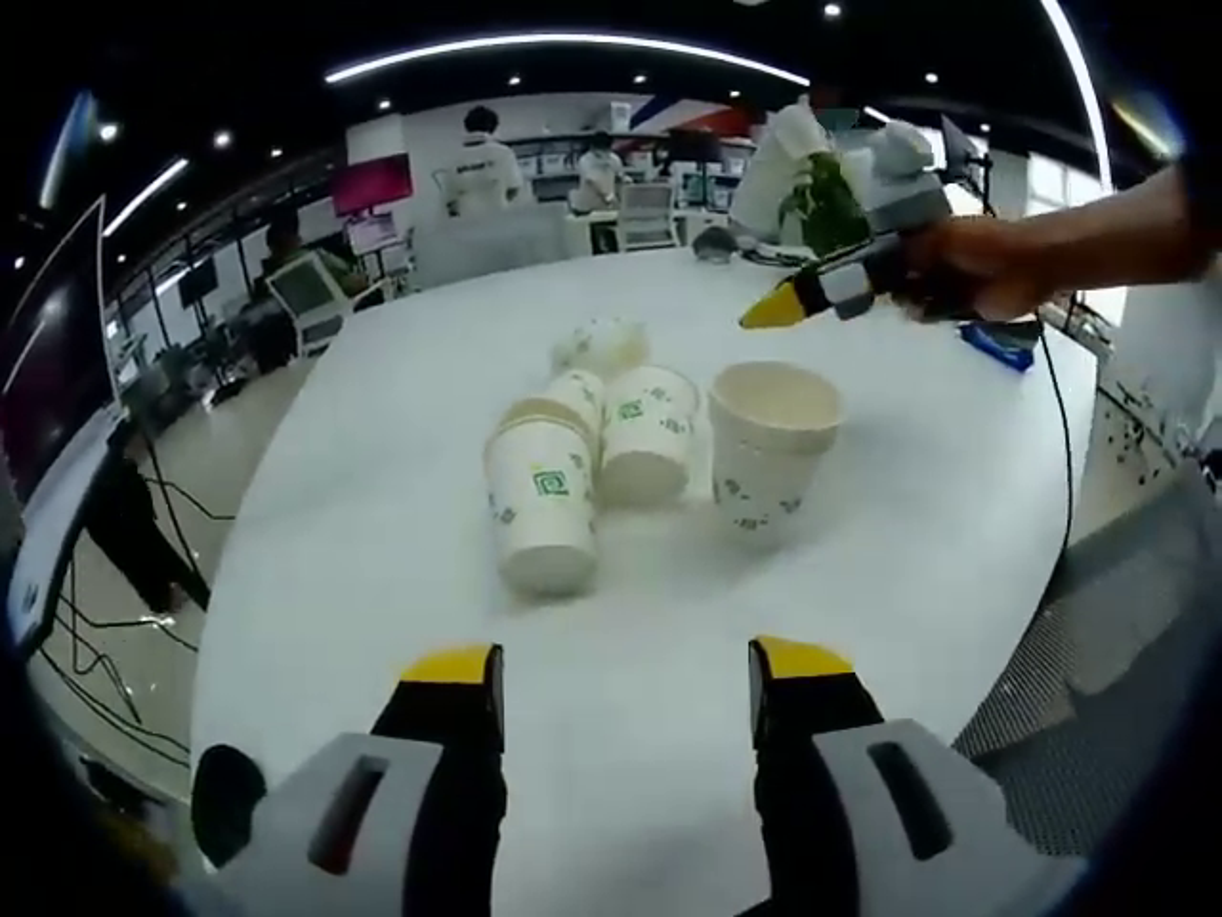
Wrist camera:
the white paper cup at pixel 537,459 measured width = 55 mm
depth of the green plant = 604 mm
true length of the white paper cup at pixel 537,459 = 103 mm
